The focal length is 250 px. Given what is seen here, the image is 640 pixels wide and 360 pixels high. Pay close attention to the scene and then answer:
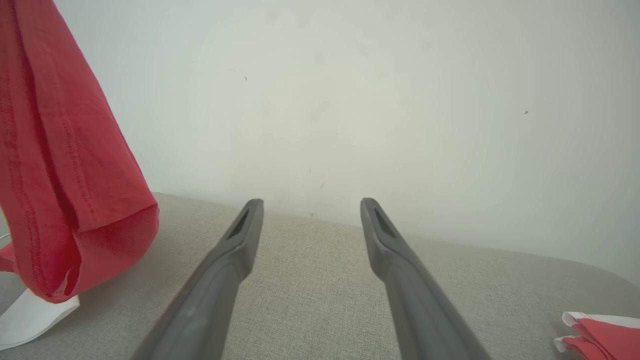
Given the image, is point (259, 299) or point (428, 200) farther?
point (428, 200)

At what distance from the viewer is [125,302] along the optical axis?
0.900 feet

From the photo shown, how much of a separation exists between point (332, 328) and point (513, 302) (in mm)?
219

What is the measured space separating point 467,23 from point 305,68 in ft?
0.974

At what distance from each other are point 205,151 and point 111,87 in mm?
337

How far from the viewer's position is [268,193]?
64.9 cm

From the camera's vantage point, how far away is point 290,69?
515 mm

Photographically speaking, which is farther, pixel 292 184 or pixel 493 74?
pixel 292 184

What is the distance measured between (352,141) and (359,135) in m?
0.021

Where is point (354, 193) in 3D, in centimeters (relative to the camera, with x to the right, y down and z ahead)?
(8.3, 3.2, 57.7)

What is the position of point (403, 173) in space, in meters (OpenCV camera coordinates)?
(0.181, -0.013, 0.526)

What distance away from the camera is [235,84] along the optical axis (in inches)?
22.19

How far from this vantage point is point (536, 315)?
10.49 inches

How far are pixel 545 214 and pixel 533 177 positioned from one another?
0.284ft

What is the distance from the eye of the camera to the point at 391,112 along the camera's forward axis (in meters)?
0.488

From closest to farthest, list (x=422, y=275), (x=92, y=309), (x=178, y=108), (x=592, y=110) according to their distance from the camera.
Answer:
(x=422, y=275), (x=92, y=309), (x=592, y=110), (x=178, y=108)

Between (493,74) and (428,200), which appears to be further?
(428,200)

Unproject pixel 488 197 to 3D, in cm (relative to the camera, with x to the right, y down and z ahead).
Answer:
(34.5, 3.6, 49.3)

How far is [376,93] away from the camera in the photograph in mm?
483

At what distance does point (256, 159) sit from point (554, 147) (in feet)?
2.015

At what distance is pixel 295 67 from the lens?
0.510 metres

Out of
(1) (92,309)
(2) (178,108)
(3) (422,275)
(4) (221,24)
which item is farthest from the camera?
(2) (178,108)

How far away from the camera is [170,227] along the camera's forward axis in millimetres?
414
